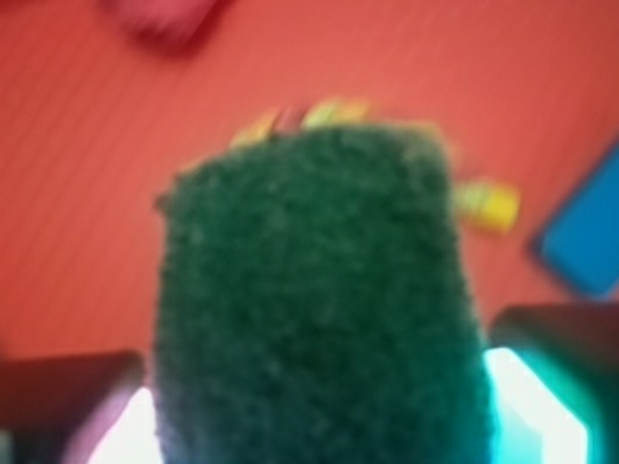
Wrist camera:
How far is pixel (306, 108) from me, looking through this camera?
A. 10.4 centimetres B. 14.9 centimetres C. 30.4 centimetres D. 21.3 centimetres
D
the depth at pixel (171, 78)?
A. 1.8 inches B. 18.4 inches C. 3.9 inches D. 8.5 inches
D
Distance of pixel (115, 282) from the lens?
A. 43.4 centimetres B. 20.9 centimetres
B
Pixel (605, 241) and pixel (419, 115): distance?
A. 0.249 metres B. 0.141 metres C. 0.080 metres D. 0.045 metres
C
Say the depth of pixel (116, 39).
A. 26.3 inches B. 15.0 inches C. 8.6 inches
C
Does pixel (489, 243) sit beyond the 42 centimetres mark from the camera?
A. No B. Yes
A
